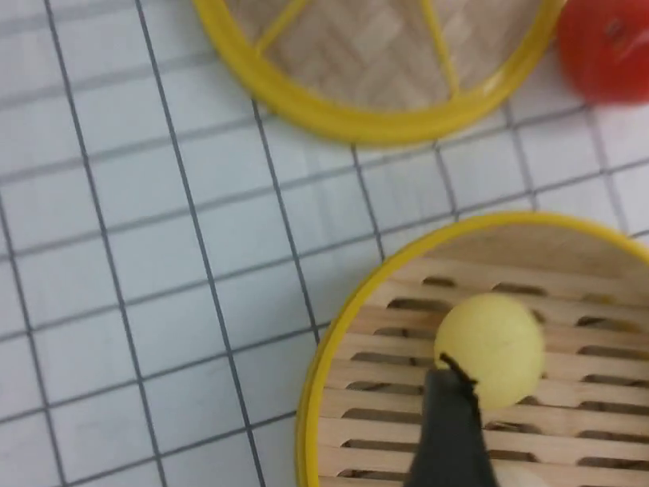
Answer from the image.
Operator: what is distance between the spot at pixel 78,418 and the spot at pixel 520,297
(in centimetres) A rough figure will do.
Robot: 24 centimetres
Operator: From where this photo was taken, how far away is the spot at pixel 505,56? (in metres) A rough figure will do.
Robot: 0.39 metres
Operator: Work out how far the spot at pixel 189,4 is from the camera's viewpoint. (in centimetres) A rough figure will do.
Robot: 41 centimetres
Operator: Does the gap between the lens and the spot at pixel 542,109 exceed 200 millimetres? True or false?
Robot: true
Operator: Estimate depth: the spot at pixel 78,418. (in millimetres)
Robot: 377 millimetres
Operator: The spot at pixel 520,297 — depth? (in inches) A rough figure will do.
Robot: 15 inches
